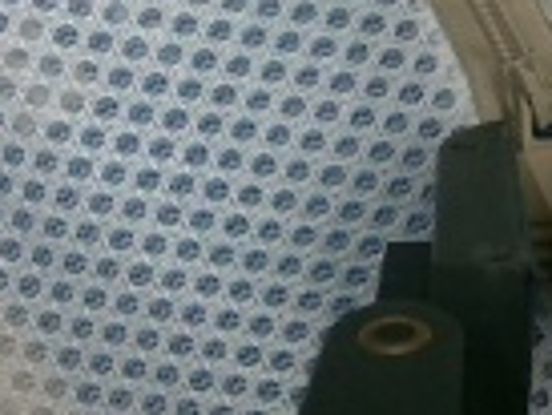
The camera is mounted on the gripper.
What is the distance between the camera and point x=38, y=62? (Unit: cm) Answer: approx. 10.3 centimeters
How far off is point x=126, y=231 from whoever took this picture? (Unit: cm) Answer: approx. 10.2 centimeters
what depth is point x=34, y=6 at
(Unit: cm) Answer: approx. 10.4 centimeters
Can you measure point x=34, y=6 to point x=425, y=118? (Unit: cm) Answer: approx. 4.5 centimeters
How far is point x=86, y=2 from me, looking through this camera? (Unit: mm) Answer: approx. 103 millimeters
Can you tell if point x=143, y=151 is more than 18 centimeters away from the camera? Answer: no
